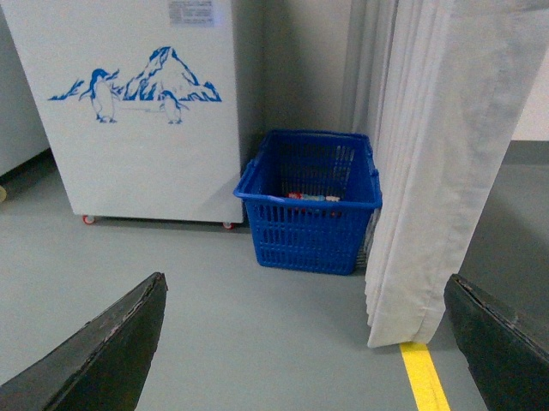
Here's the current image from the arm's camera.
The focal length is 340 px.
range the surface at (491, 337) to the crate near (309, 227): 28.1 inches
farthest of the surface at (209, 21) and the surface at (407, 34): the surface at (209, 21)
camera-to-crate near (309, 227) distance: 31.3 inches
